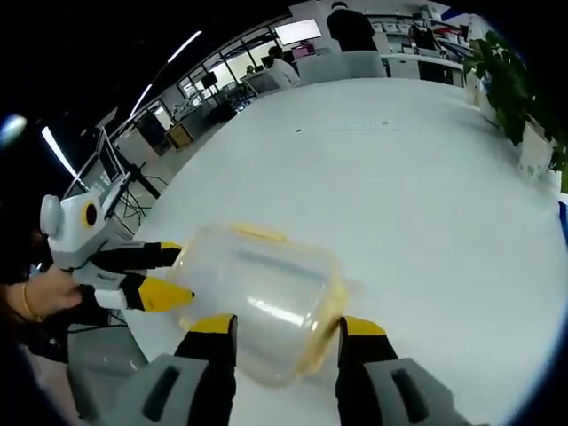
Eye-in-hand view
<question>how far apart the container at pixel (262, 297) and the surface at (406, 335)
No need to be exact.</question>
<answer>Approx. 151 mm</answer>
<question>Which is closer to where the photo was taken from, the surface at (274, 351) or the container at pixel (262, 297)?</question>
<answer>The surface at (274, 351)</answer>
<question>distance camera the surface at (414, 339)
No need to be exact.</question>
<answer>Approx. 119 mm</answer>
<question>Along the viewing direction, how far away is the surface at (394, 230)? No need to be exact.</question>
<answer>Approx. 192 mm</answer>
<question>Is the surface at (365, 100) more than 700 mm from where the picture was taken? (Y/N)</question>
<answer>N</answer>
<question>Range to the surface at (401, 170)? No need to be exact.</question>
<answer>Approx. 235 mm</answer>
